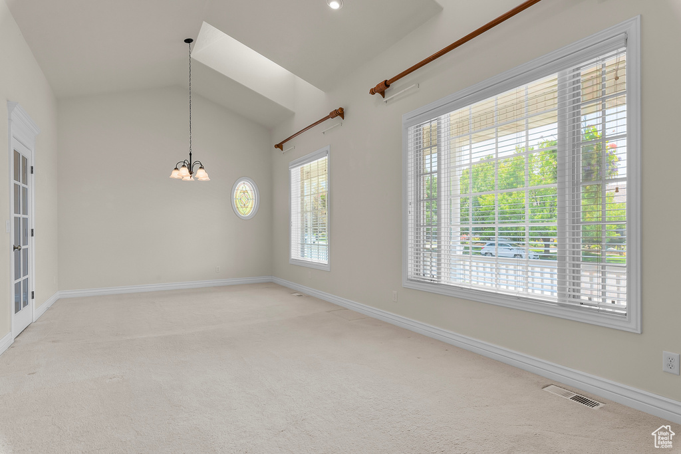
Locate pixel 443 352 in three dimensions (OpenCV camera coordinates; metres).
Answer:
(0.88, 1.08, 3.38)

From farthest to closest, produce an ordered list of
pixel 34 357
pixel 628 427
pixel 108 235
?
pixel 108 235 → pixel 34 357 → pixel 628 427

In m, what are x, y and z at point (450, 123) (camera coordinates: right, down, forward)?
(1.03, -0.97, 3.69)

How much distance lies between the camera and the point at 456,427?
6.97 feet

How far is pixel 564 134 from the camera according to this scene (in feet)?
8.95

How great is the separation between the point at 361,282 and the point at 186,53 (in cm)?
414

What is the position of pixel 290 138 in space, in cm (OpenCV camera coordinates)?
(-85, -151, 673)

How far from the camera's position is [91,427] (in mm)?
2131

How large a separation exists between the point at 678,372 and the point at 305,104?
5490mm

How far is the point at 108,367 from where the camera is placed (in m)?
3.07

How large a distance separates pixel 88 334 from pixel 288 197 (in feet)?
12.4

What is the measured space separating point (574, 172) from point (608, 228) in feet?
1.43

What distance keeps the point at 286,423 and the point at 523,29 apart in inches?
125

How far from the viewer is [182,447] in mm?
1934

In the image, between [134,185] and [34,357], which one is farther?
[134,185]

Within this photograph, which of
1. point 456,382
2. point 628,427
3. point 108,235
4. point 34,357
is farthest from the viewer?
point 108,235

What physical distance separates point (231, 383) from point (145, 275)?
484 centimetres

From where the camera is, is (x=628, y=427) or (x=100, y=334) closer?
(x=628, y=427)

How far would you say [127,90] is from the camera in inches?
262

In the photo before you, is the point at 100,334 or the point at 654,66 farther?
the point at 100,334

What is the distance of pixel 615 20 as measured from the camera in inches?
95.7

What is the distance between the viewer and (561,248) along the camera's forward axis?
8.95 feet

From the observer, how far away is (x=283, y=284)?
7297mm
